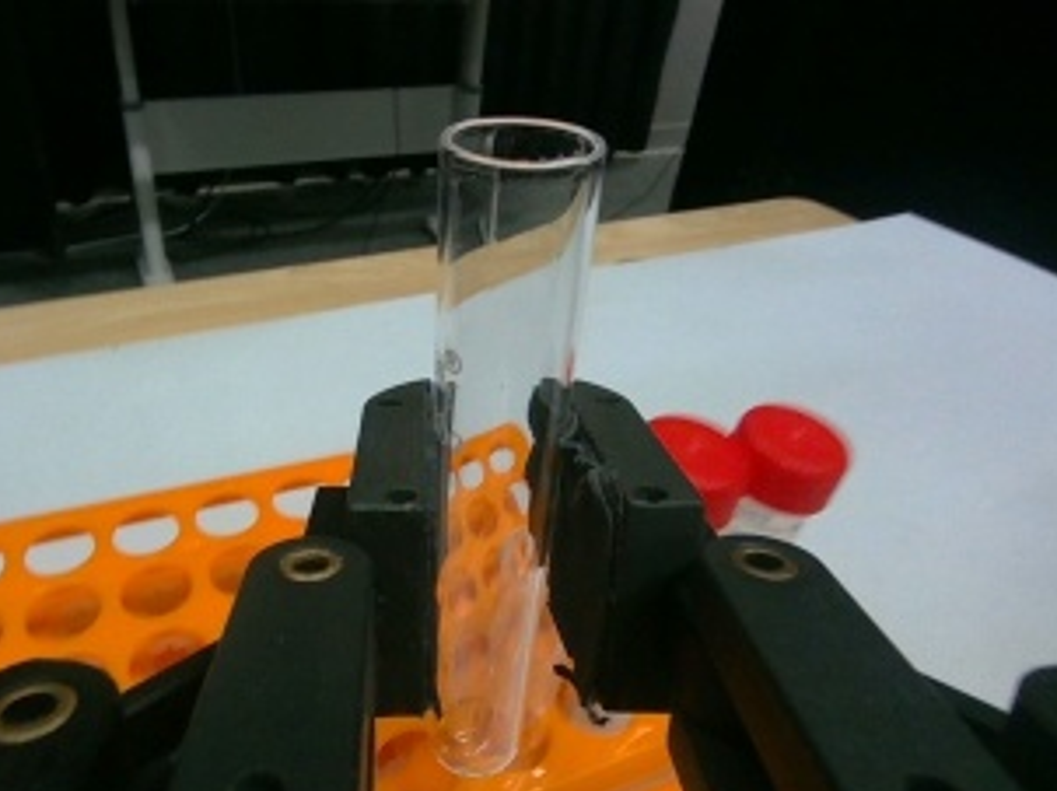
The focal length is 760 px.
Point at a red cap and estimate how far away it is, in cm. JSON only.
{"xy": [792, 446], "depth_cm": 14.0}
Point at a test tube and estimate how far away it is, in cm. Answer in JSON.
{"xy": [495, 575], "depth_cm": 8.4}
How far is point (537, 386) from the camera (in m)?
0.072
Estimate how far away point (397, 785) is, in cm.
15.9
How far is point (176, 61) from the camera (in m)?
1.736
